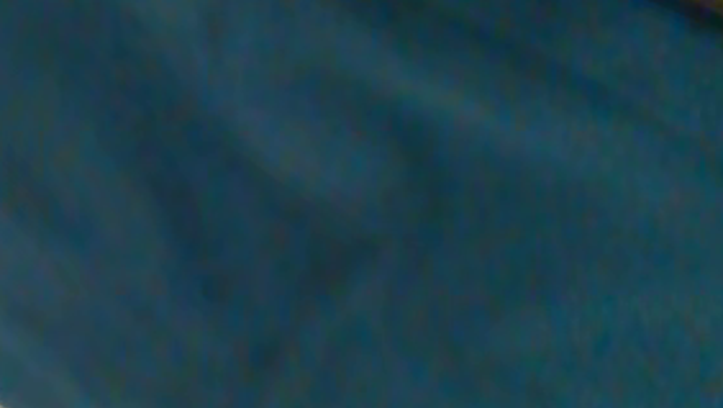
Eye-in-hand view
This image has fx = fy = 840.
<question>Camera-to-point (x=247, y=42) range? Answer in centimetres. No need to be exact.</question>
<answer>15 cm</answer>
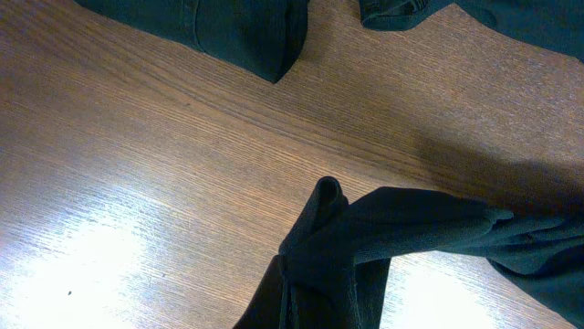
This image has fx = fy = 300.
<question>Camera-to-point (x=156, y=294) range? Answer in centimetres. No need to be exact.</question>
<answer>31 cm</answer>
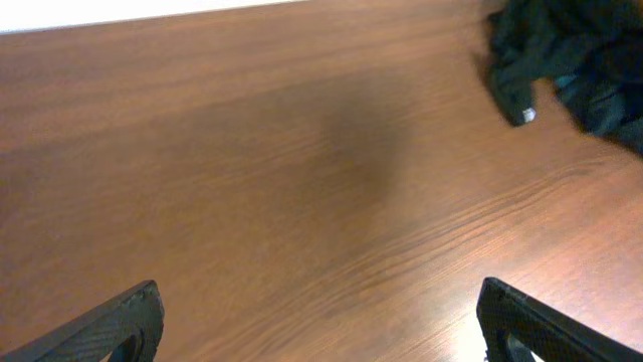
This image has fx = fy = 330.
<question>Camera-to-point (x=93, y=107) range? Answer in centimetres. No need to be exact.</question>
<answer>35 cm</answer>
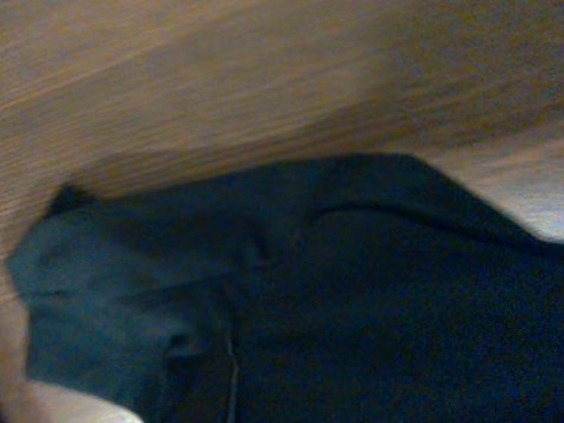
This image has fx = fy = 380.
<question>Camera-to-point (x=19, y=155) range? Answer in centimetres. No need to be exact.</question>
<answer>19 cm</answer>
